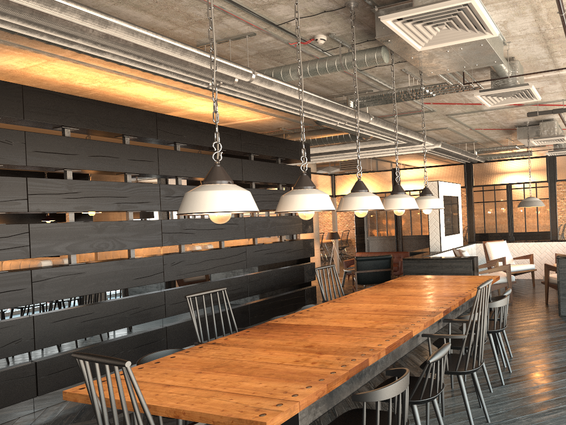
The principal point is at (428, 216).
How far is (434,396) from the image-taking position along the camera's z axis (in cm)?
262

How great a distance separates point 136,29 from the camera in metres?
2.92

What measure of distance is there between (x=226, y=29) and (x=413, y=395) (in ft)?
10.6

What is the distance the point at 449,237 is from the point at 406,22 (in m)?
6.05

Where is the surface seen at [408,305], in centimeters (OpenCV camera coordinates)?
(-16, 70, 365)

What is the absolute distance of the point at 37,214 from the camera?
8898 millimetres

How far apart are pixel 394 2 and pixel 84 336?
4.02 metres

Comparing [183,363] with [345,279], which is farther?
[345,279]

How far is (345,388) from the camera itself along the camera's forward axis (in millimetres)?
2210

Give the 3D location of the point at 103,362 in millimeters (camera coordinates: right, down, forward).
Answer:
(-1202, 538, 1702)

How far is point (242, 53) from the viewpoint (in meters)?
4.34

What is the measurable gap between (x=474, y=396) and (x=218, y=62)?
3.33 metres

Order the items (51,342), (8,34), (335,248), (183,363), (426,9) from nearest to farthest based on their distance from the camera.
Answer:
(183,363) → (426,9) → (8,34) → (51,342) → (335,248)

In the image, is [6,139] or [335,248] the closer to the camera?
[6,139]

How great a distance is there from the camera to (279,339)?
2.80 meters

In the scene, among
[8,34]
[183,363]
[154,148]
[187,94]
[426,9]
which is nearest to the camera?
[183,363]

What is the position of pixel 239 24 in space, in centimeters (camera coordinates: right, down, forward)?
(-152, -155, 369)

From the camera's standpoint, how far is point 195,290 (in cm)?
534

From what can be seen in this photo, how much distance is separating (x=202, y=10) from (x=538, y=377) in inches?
160

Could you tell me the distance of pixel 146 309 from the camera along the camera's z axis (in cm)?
477

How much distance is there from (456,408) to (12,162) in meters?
4.09

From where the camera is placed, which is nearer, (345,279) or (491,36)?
(491,36)

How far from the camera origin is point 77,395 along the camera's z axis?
203cm
